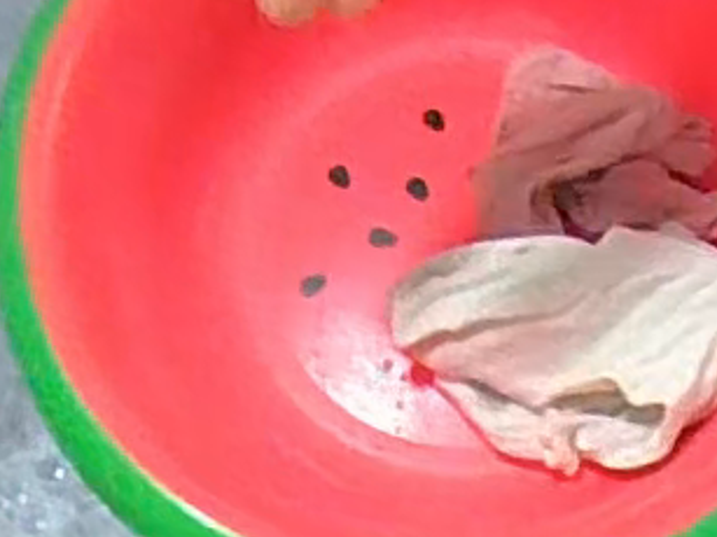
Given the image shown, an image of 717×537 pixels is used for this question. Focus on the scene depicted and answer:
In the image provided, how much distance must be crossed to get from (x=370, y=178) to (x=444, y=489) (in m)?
0.119

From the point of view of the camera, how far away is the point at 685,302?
0.421 meters

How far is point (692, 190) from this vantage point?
479mm

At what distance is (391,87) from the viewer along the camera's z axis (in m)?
0.506

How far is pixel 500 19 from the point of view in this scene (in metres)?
0.509

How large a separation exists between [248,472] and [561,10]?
207 mm

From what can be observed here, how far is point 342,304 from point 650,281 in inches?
4.61

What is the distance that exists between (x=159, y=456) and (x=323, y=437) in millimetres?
95

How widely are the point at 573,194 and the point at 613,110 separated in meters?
0.043

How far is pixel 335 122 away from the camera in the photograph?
1.640 ft

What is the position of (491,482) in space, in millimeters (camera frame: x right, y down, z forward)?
(45, 73, 457)

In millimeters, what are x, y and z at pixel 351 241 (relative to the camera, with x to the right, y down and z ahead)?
(-2, -10, 493)

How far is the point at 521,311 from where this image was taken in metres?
0.427

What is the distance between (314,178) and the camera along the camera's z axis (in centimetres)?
49.7

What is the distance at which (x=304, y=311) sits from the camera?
1.588 ft

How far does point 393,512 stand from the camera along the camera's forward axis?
456 millimetres

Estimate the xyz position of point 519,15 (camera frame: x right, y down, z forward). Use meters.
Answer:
(0.062, -0.098, 0.508)

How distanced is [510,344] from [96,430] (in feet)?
0.426
